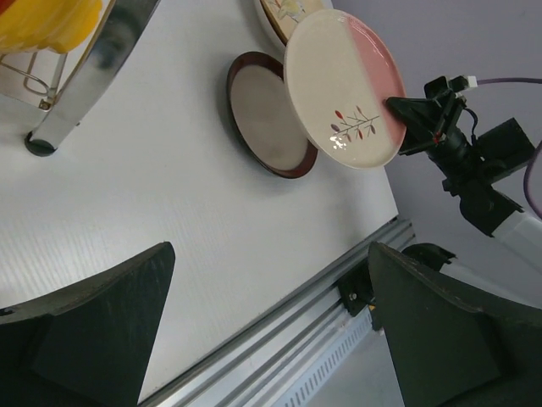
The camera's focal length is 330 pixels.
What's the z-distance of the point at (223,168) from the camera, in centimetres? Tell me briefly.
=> The point at (223,168) sits 44 cm from the camera.
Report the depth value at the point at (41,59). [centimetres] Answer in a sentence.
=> The camera is separated from the point at (41,59) by 29 cm.
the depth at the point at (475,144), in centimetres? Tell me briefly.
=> The depth at the point at (475,144) is 48 cm.
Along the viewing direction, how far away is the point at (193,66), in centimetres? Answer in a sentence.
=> In camera coordinates, the point at (193,66) has a depth of 43 cm.
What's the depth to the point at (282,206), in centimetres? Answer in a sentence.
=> The point at (282,206) appears at a camera distance of 51 cm.
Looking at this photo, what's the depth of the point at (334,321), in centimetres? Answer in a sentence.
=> In camera coordinates, the point at (334,321) has a depth of 55 cm.
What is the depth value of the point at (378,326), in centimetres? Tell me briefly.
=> The depth of the point at (378,326) is 64 cm.
